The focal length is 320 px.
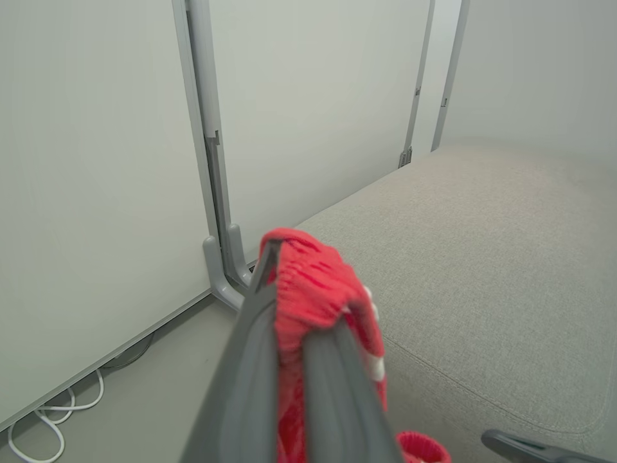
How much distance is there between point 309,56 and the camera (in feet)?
2.69

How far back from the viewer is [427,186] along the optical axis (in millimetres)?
758

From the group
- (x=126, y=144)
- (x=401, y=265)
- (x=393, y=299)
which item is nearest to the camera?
(x=393, y=299)

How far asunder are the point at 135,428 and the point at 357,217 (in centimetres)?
62.6

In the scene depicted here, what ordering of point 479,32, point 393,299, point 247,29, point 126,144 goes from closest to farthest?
point 393,299
point 126,144
point 247,29
point 479,32

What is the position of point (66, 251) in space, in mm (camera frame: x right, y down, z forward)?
(-435, 36, 541)

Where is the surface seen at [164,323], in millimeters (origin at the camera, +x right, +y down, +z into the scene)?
(-362, 231, 780)

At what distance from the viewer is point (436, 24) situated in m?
1.18

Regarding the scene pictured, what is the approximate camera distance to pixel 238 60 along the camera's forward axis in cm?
66.9

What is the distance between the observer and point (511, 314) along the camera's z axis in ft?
1.40

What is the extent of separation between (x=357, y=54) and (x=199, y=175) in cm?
64.1

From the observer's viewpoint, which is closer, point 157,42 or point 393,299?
point 393,299

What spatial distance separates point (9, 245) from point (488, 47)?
57.24 inches

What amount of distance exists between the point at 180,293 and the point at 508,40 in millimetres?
1324

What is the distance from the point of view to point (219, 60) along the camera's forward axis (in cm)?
63.7

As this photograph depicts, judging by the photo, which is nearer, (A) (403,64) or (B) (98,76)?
(B) (98,76)

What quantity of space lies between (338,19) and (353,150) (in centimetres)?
44.1

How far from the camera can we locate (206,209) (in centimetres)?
75.7

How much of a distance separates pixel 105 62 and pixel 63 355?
562 mm

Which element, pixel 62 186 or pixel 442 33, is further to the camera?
pixel 442 33

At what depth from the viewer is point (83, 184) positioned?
0.53 m

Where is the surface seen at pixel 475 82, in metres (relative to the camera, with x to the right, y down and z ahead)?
(0.633, -0.564, 1.178)

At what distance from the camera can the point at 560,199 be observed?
0.71m
